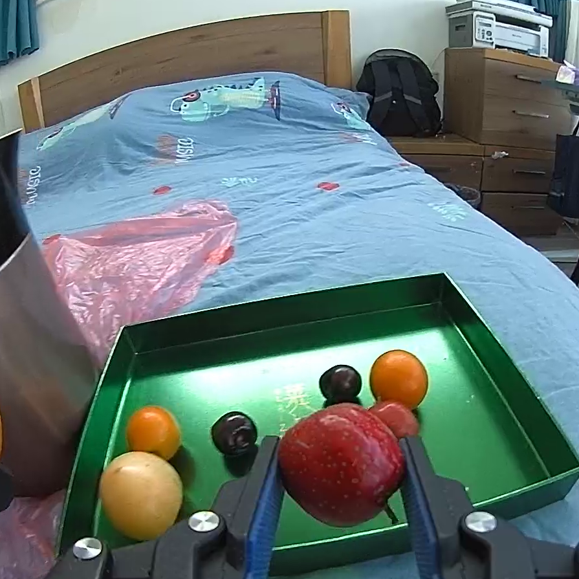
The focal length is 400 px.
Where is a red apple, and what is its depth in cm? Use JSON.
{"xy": [341, 462], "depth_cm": 9.8}
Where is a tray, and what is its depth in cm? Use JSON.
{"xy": [513, 419], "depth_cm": 25.1}
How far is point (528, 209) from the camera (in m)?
1.576
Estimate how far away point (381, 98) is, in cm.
138.6
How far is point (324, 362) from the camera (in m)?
0.310
